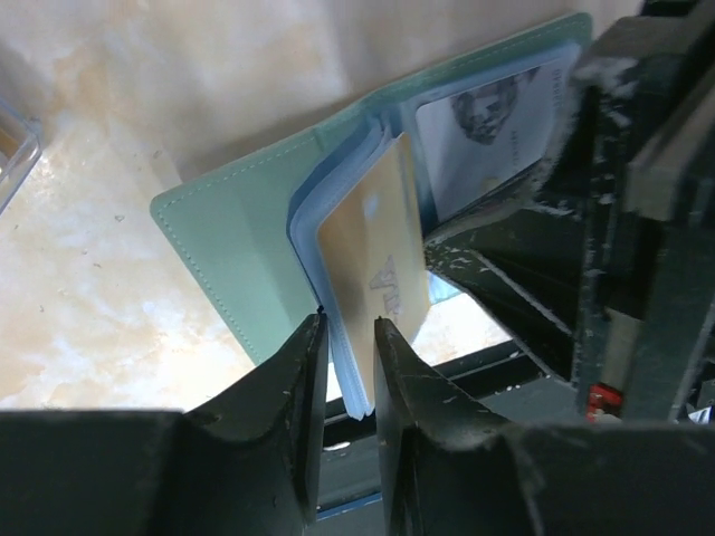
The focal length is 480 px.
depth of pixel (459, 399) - 8.6 cm
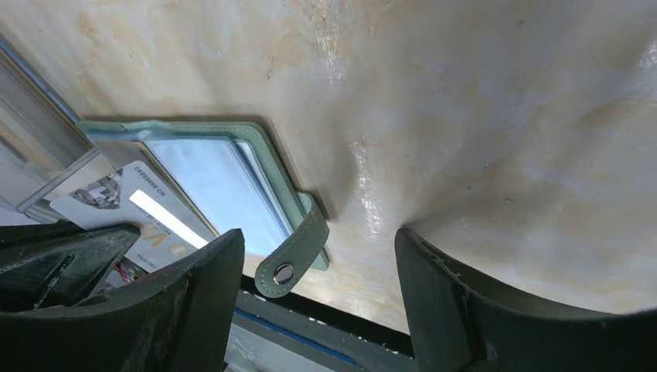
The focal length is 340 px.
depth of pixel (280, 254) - 14.1 cm
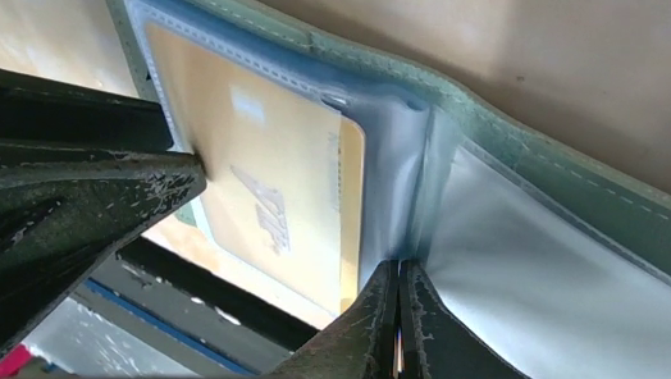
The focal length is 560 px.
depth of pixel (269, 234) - 16.2 cm
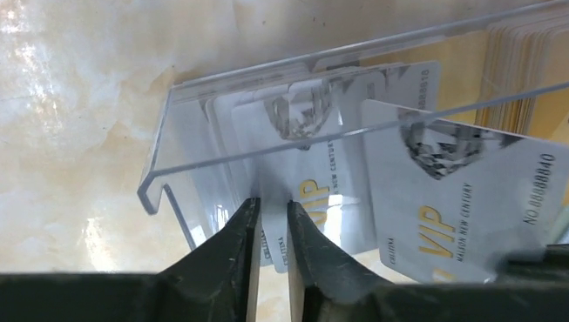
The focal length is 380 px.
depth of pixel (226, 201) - 15.0 cm
